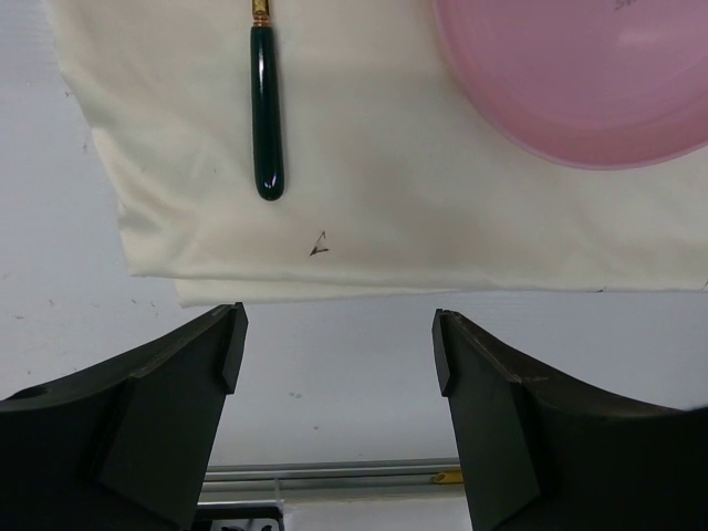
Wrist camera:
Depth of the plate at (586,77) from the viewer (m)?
That's 0.215 meters.
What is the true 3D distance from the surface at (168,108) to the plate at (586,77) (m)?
Around 0.210 meters.
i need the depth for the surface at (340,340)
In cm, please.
Approximately 30.1 centimeters.
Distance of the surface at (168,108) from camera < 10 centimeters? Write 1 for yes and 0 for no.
0
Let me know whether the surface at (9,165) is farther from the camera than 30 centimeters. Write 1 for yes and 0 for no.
0
